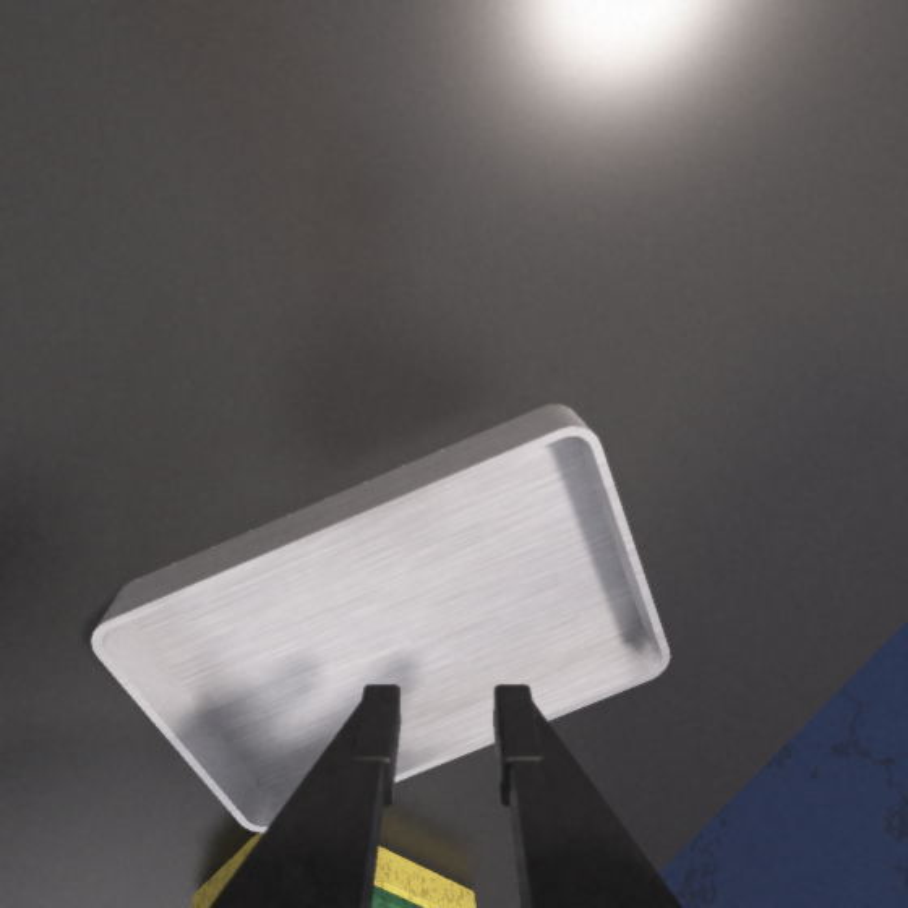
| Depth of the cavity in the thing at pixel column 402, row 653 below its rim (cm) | 1.8 |
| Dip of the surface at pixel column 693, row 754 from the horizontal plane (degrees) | 0 |
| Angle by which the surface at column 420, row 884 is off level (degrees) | 90 |
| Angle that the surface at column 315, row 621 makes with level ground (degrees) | 0 |
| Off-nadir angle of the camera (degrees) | 24 |
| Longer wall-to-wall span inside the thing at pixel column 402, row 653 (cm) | 15.7 |
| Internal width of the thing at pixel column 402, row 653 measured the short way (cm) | 9.8 |
